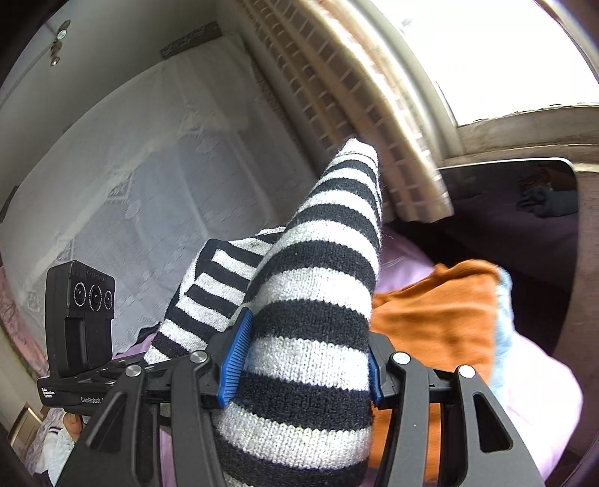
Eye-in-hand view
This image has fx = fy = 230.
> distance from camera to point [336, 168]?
159 mm, roughly.
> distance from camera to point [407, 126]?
345 mm, roughly.
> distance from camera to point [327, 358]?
73 mm, roughly.
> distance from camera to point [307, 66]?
407 mm, roughly.
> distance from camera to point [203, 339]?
154 mm, roughly.
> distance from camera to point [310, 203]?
131 mm, roughly.
